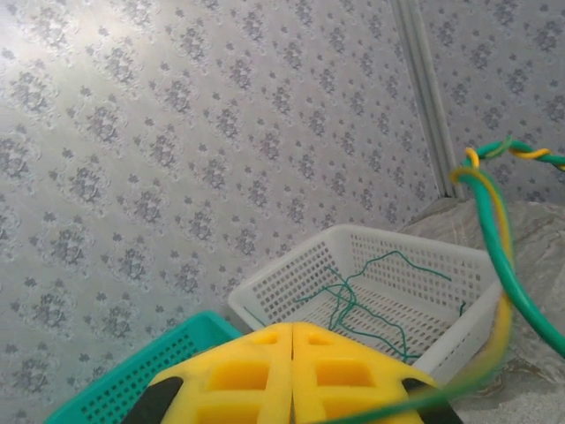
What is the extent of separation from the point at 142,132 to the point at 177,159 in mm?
62

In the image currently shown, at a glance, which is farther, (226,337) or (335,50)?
(335,50)

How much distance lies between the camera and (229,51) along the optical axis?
1.847ft

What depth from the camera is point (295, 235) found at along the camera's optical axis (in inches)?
25.96

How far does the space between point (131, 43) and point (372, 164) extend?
1.665 ft

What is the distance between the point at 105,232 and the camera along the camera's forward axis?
48.6 cm

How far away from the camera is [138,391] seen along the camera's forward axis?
501 mm

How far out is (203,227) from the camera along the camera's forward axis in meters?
0.562

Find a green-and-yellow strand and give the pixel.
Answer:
(487,222)

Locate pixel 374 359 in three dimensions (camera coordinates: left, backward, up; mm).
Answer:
(-18, -70, -30)

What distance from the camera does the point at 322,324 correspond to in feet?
1.877

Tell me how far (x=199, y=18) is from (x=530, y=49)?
585 mm

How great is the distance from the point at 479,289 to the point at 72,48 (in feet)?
2.004

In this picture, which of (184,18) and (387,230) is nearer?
(184,18)

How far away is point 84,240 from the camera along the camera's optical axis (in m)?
0.473

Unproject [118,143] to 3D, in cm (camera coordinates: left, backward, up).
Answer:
(23.8, -48.7, 9.8)

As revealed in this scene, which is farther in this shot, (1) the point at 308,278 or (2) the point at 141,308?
(1) the point at 308,278

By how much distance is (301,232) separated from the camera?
26.25 inches
